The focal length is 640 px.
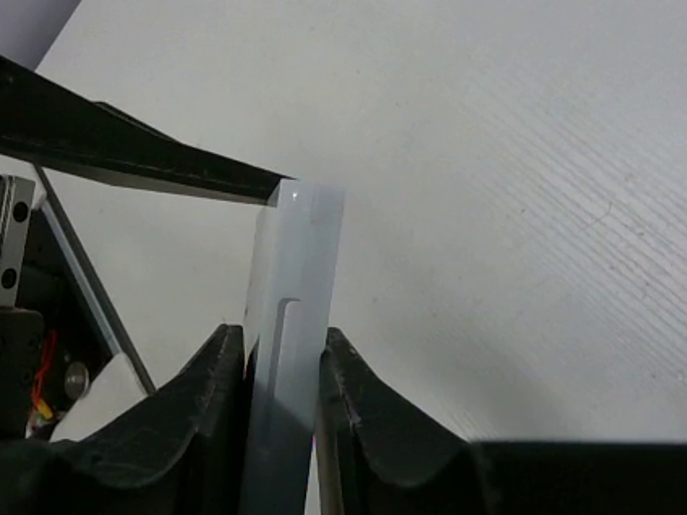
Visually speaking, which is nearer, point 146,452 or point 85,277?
point 146,452

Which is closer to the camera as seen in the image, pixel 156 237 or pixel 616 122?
pixel 616 122

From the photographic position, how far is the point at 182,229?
1.587ft

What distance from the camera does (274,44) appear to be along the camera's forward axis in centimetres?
47.3

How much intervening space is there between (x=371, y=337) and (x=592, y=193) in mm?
143

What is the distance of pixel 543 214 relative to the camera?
0.348 meters

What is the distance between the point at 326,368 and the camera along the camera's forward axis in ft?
0.370

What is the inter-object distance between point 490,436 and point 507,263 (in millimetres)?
91

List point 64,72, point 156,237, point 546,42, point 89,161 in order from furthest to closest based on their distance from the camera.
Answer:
1. point 64,72
2. point 156,237
3. point 546,42
4. point 89,161

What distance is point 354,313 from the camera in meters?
0.393

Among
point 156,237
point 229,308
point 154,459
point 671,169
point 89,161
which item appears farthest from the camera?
point 156,237

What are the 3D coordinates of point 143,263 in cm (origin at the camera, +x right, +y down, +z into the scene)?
(-16.0, 0.5, 49.8)

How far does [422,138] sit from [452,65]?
0.048 meters

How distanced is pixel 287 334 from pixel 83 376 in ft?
1.421

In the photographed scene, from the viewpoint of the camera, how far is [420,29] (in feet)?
1.346

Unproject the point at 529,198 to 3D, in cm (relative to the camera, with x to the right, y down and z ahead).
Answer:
(9.9, -3.2, 35.3)

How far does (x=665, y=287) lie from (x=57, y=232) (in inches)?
18.71

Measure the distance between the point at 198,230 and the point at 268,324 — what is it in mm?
367

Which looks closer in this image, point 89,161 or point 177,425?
point 177,425

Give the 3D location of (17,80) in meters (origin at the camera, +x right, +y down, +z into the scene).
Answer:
(-0.069, -0.037, 0.127)

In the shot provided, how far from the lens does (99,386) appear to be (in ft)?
1.606

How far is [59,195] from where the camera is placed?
57.6cm

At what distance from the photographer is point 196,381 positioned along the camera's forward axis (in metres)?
0.102
